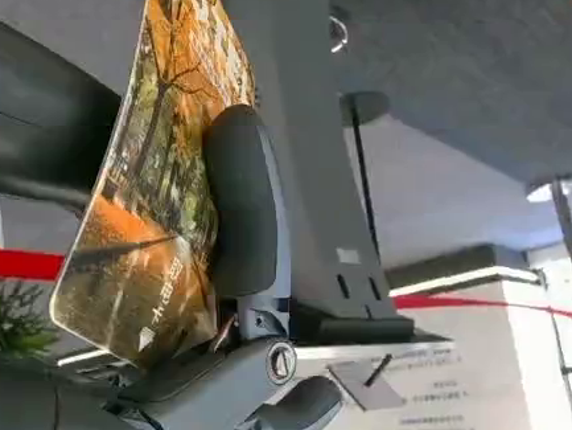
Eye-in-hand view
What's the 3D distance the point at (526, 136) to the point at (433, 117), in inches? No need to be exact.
The point at (526, 136) and the point at (433, 117) sit about 26 in from each other.
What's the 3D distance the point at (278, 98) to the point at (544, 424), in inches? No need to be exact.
The point at (278, 98) and the point at (544, 424) sit about 171 in from each other.
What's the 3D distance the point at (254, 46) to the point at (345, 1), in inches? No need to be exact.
The point at (254, 46) and the point at (345, 1) sit about 27 in from each other.
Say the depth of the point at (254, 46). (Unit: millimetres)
From the lens, the point at (254, 46) is about 1218 mm away.
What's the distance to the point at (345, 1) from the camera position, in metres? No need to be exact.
Looking through the camera, the point at (345, 1) is about 1.78 m away.
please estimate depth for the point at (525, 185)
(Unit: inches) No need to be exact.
The point at (525, 185) is at a depth of 147 in.
